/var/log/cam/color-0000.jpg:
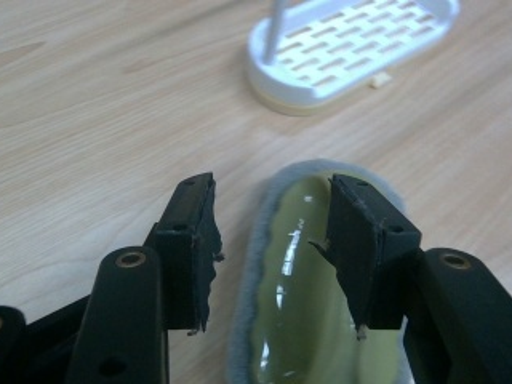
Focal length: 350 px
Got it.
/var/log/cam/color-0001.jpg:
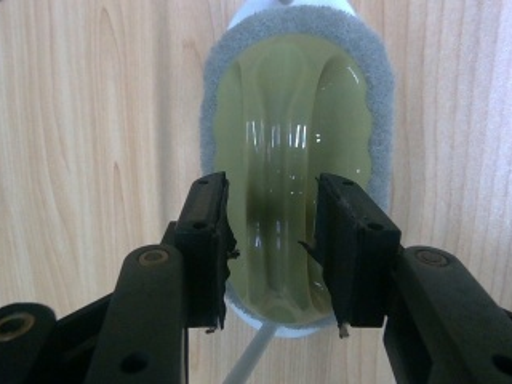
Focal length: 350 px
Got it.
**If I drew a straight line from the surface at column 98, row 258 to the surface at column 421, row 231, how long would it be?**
Approx. 217 mm

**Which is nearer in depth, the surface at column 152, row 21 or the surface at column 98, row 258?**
The surface at column 152, row 21

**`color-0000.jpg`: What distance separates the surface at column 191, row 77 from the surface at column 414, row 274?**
Approx. 200 mm

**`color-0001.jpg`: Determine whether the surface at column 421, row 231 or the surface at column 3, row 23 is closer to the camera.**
The surface at column 421, row 231

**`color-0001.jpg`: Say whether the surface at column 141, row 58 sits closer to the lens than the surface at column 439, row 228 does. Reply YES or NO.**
NO

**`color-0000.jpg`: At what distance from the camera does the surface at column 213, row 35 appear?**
Approx. 251 mm

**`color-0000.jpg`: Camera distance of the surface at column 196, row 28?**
Approx. 253 mm

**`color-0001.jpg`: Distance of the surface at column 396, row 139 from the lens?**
Approx. 167 mm

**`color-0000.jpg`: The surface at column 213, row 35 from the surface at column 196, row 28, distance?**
Approx. 15 mm

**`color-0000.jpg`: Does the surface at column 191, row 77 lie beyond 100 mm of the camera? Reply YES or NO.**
YES

